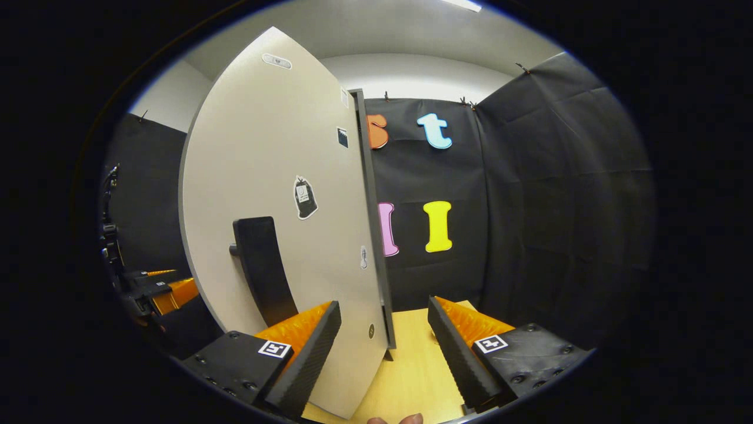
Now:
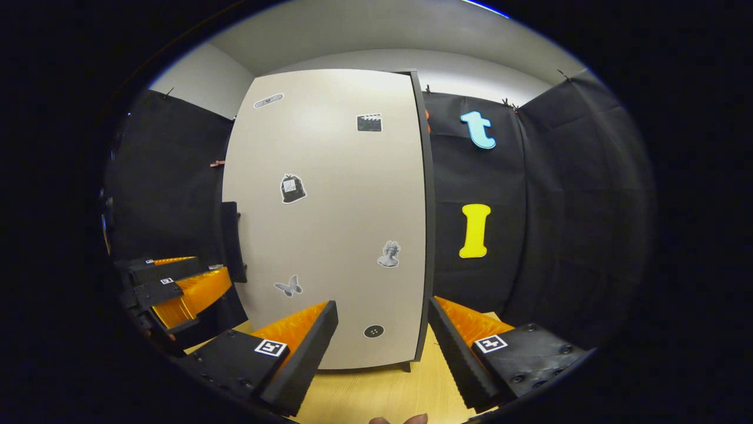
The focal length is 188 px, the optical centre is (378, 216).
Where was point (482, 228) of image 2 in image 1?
[444, 223]
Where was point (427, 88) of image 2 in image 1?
[385, 95]
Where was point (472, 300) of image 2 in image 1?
[445, 290]
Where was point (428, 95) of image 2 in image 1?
[386, 101]
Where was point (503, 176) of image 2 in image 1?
[461, 173]
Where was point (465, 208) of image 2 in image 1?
[425, 206]
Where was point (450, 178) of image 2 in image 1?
[409, 180]
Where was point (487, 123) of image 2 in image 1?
[443, 124]
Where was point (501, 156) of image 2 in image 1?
[459, 153]
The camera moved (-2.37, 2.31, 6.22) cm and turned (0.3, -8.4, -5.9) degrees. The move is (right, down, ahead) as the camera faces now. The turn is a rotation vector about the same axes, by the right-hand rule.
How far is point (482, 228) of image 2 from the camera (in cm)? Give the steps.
In image 1: (444, 223)
Lens distortion: too large to triangulate
Estimated depth ≈ 74.5 cm
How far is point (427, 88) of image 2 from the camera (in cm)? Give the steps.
In image 1: (385, 95)
Lens distortion: too large to triangulate
Estimated depth ≈ 75.8 cm
